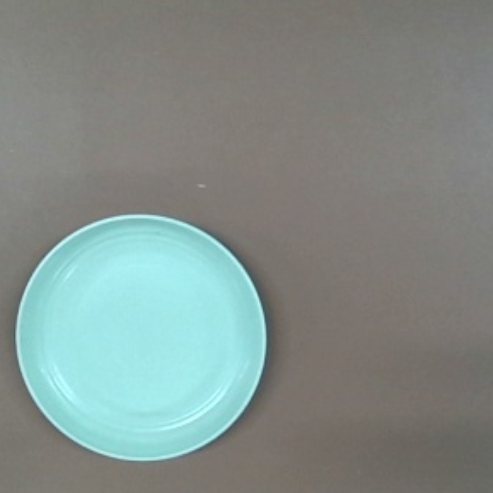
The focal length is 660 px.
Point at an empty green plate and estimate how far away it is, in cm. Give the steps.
Location: (144, 335)
Edge pixels: (16, 338), (266, 338)
Apparent size = 266 − 16 = 250 px
Actual size ≈ 20.0 cm
Distance = focal length × actual size / apparent size = 660 × 20.0 / 250 = 52.8 cm
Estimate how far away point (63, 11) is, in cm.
51.6
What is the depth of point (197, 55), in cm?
51.8
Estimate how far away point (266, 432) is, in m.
0.554
